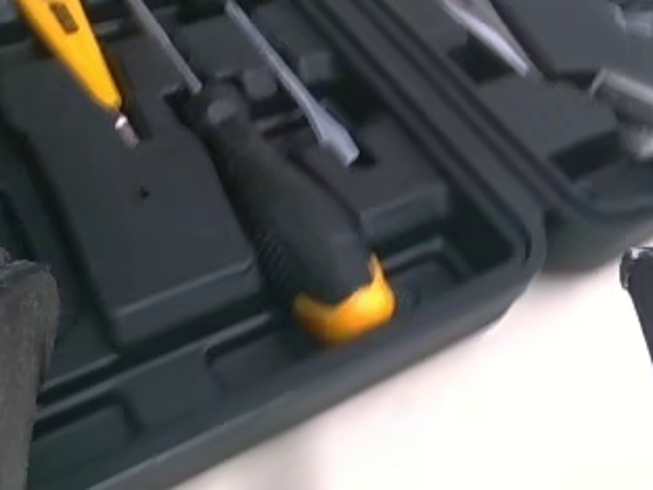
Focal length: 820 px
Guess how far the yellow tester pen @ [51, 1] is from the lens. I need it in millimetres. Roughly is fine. 246
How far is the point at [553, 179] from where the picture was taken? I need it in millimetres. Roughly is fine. 221
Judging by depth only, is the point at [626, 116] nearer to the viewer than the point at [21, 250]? no
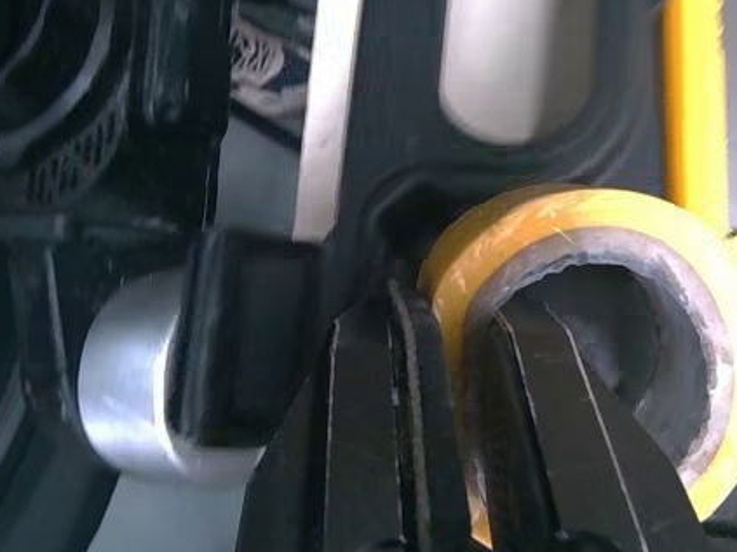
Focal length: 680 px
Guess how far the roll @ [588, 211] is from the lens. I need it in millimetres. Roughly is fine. 86
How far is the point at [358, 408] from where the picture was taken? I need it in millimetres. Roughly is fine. 69
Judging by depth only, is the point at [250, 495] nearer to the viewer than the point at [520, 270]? yes
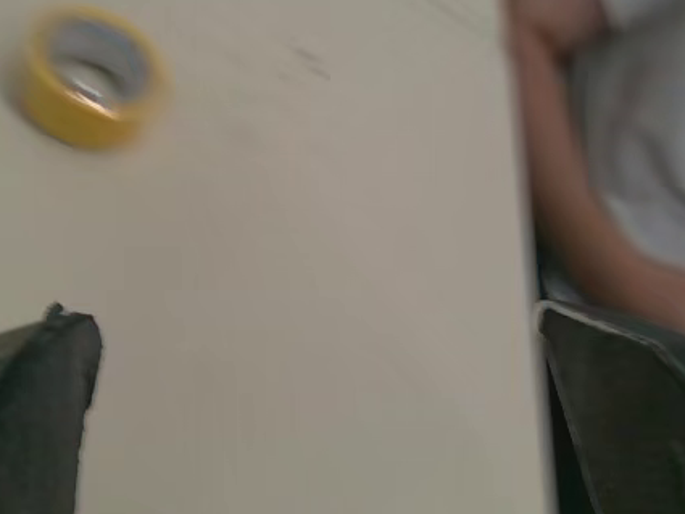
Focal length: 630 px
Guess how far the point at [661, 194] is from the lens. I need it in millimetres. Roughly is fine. 587
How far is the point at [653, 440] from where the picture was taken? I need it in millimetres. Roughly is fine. 75
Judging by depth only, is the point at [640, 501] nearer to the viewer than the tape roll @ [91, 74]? yes
